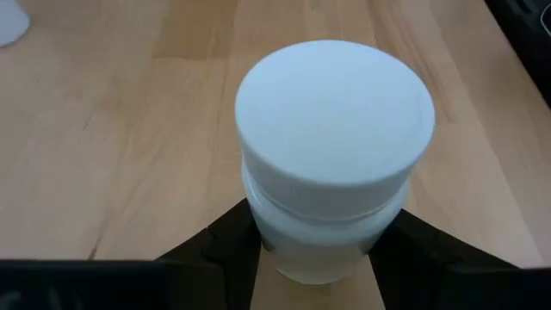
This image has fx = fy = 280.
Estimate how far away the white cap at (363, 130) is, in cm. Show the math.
Actual size ≈ 3.5 cm
Opposite edges: (238, 130), (433, 130)
Size in the image = 433 - 238 = 195 px
Distance from the camera = focal length · actual size / size in the image = 280 · 3.5 / 195 = 5.0 cm
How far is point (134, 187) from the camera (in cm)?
12.4
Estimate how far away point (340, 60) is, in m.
0.061
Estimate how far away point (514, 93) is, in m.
0.164
